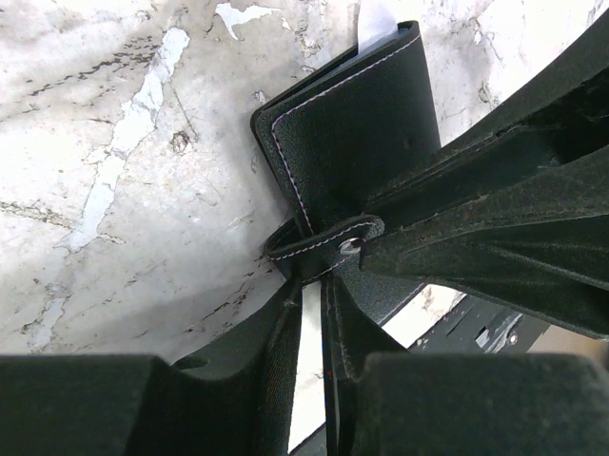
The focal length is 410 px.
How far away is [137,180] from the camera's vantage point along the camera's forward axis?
114mm

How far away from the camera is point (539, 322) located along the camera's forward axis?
1.169 ft

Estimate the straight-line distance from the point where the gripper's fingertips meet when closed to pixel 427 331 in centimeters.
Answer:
12.2

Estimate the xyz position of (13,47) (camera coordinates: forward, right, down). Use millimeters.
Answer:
(91, -61, -38)

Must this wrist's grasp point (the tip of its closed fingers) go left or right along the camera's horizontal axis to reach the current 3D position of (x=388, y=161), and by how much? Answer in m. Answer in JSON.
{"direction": "right", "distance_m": 0.028}

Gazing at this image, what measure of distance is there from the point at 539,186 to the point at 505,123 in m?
0.02

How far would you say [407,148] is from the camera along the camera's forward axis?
0.503ft

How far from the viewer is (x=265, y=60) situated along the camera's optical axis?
12.8 centimetres

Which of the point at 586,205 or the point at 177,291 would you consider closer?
the point at 586,205

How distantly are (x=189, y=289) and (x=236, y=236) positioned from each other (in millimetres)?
22

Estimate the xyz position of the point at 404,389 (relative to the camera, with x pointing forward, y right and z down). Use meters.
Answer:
(0.032, 0.008, 0.013)

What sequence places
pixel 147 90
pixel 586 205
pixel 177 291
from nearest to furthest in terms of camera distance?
pixel 586 205 → pixel 147 90 → pixel 177 291

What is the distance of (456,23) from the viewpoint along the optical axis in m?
0.18

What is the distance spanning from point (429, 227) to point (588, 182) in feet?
0.13

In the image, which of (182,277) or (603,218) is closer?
(603,218)

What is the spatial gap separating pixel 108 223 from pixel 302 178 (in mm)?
56

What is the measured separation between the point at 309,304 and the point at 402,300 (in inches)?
1.87

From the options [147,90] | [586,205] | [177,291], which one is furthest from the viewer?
[177,291]

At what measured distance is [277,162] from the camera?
0.407ft

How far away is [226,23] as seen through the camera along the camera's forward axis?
0.385 ft

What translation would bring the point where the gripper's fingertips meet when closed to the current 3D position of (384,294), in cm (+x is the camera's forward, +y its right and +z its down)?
(2.7, 3.2, 0.9)

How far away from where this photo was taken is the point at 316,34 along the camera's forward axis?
137mm

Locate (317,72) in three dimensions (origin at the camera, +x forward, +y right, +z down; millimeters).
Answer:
(139, 4, -52)

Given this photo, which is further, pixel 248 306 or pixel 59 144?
pixel 248 306

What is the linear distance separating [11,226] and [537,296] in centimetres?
14.2

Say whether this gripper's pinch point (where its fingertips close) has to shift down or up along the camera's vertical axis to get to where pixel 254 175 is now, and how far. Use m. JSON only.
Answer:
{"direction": "up", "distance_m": 0.038}

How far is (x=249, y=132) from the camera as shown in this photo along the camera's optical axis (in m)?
0.13
